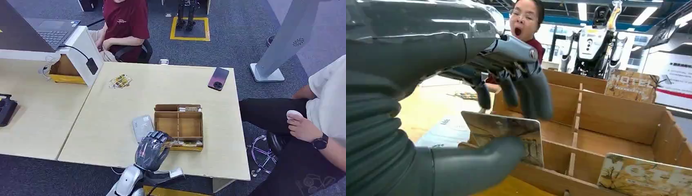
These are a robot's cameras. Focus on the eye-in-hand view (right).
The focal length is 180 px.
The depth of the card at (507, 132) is 11.7 cm.
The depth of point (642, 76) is 20.1 cm.
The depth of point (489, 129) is 12.0 cm.
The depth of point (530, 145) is 12.0 cm.
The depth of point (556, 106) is 23.3 cm.
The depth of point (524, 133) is 11.1 cm.
